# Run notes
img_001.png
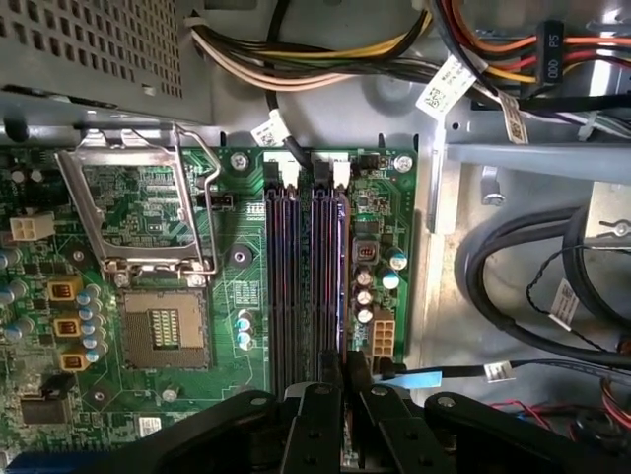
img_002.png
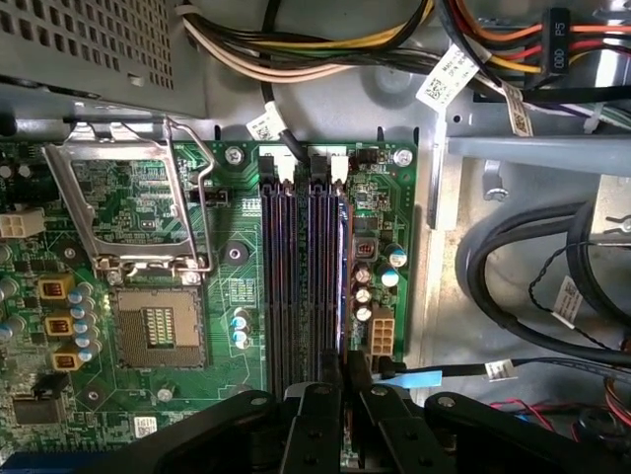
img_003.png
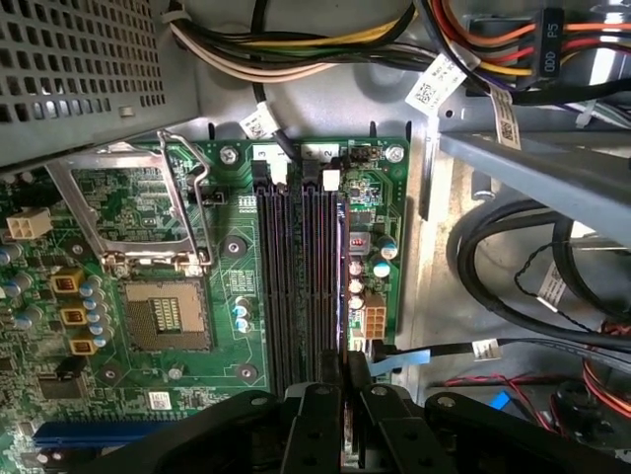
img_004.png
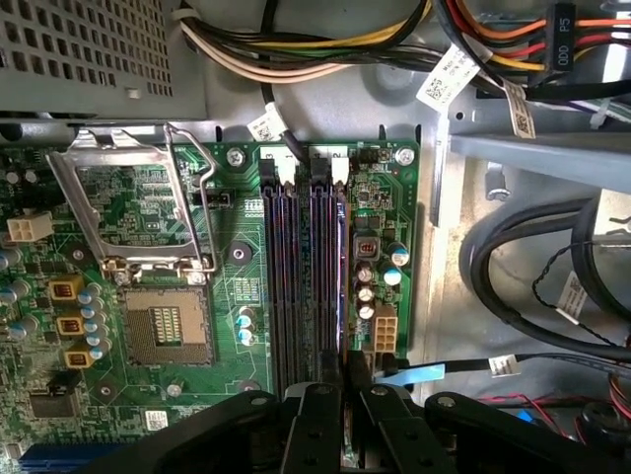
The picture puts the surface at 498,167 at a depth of 6 inches.
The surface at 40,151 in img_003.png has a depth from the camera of 3 inches.
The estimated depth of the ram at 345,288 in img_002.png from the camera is 7 inches.
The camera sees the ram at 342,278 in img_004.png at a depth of 7 inches.
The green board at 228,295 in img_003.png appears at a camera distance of 8 inches.
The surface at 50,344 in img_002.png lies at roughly 7 inches from the camera.
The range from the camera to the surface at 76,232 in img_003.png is 7 inches.
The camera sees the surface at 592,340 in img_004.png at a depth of 8 inches.
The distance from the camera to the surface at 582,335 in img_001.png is 8 inches.
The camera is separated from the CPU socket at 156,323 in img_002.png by 7 inches.
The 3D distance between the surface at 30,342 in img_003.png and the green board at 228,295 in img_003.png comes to 4 inches.
